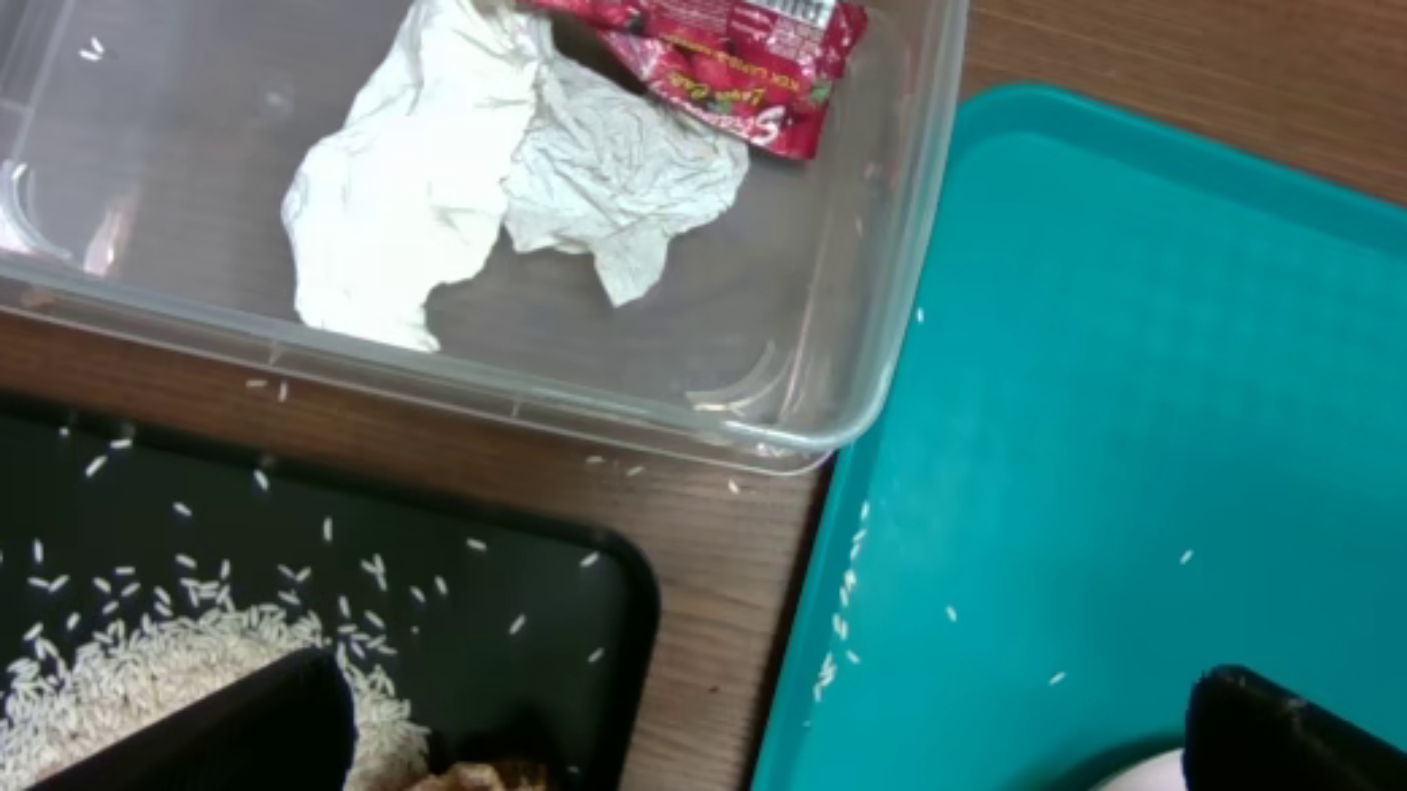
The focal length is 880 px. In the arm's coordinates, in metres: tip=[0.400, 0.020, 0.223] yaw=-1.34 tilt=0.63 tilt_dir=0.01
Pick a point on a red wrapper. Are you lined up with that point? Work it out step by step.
Red wrapper: at (730, 20)
Where the gripper would land if lowered straight down: (668, 577)
Error right in the picture ≈ 0.015 m
Error up in the picture ≈ 0.199 m
Picture right, in the arm's axes = (cos(yaw), sin(yaw)) = (cos(-1.34), sin(-1.34)) = (0.229, -0.973)
Picture up, in the arm's axes = (-sin(yaw), cos(yaw)) = (0.973, 0.229)
Move = error right × picture right + error up × picture up = 0.015 × (0.229, -0.973) + 0.199 × (0.973, 0.229) = (0.197, 0.031) m
New position = tip + move = (0.400, 0.020) + (0.197, 0.031) = (0.597, 0.051) m
Length of the move = √(0.197² + 0.031²) = 0.199 m
Lined up (within 0.02 m)? 0.199 ≥ 0.02, so no
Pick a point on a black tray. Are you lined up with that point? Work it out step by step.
Black tray: at (509, 695)
Where the gripper would land if lowered straight down: (668, 577)
Error right in the picture ≈ -0.055 m
Error up in the picture ≈ -0.041 m
Picture right, in the arm's axes = (cos(yaw), sin(yaw)) = (cos(-1.34), sin(-1.34)) = (0.229, -0.973)
Picture up, in the arm's axes = (-sin(yaw), cos(yaw)) = (0.973, 0.229)
Move = error right × picture right + error up × picture up = -0.055 × (0.229, -0.973) + (-0.041) × (0.973, 0.229) = (-0.052, 0.044) m
New position = tip + move = (0.400, 0.020) + (-0.052, 0.044) = (0.348, 0.064) m
Length of the move = √((-0.052)² + 0.044²) = 0.068 m
Lined up (within 0.02 m)? 0.068 ≥ 0.02, so no
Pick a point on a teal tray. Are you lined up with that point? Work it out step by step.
Teal tray: at (1222, 452)
Where the gripper would land if lowered straight down: (668, 577)
Error right in the picture ≈ 0.220 m
Error up in the picture ≈ 0.049 m
Picture right, in the arm's axes = (cos(yaw), sin(yaw)) = (cos(-1.34), sin(-1.34)) = (0.229, -0.973)
Picture up, in the arm's axes = (-sin(yaw), cos(yaw)) = (0.973, 0.229)
Move = error right × picture right + error up × picture up = 0.220 × (0.229, -0.973) + 0.049 × (0.973, 0.229) = (0.098, -0.203) m
New position = tip + move = (0.400, 0.020) + (0.098, -0.203) = (0.498, -0.183) m
Length of the move = √(0.098² + (-0.203)²) = 0.225 m
Lined up (within 0.02 m)? 0.225 ≥ 0.02, so no
